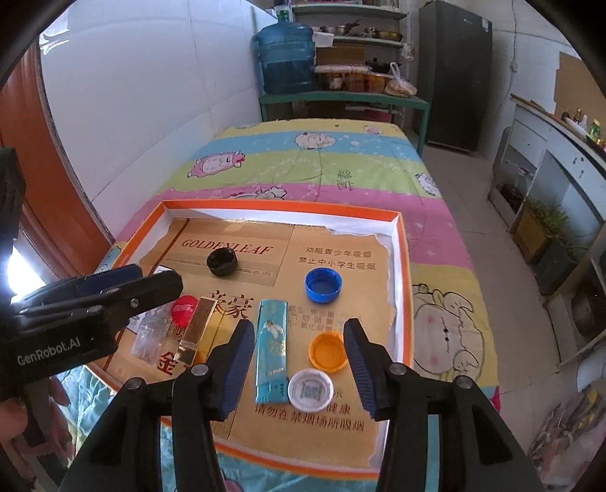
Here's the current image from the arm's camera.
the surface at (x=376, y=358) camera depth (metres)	0.09
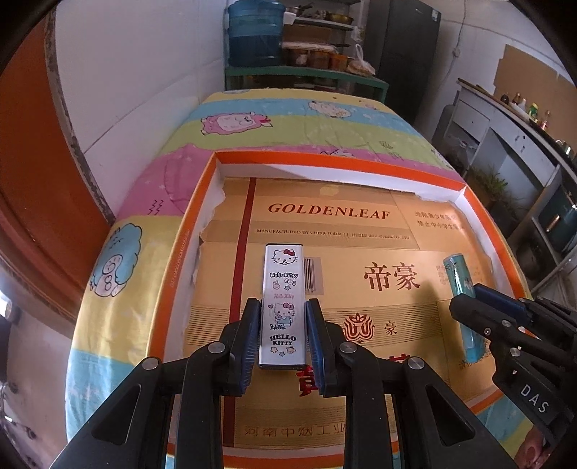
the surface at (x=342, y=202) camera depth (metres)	0.20
